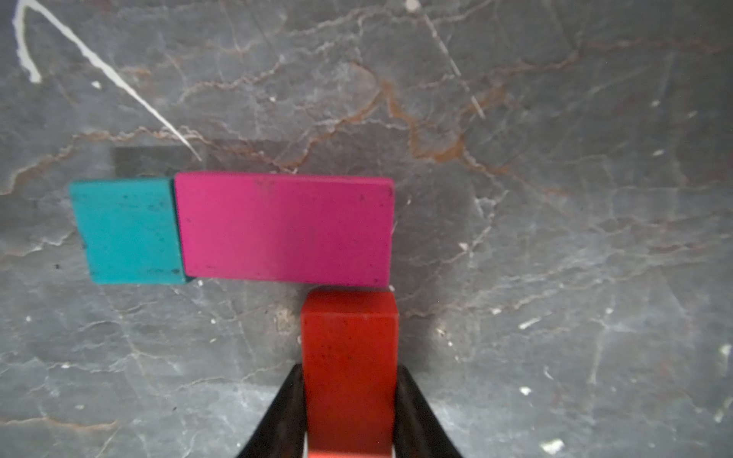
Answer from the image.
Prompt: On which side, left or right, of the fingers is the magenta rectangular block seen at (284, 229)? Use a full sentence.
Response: The magenta rectangular block seen at (284, 229) lies to the gripper's left.

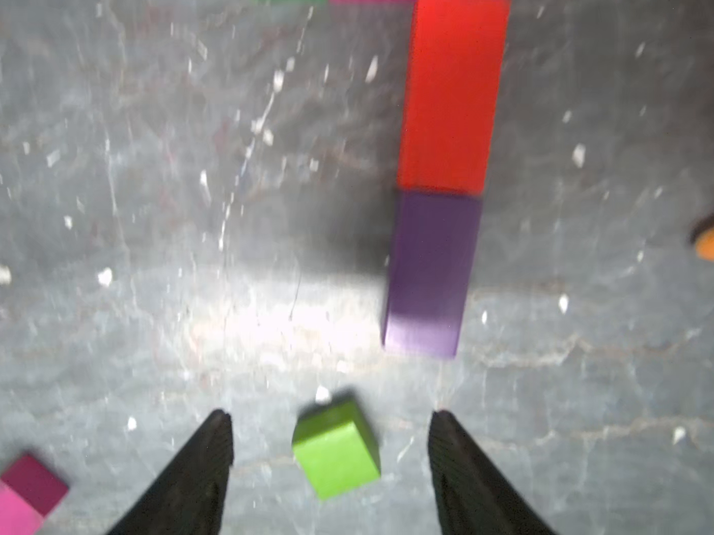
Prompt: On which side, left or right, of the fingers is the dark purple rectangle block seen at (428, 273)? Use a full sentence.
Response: The dark purple rectangle block seen at (428, 273) lies to the gripper's right.

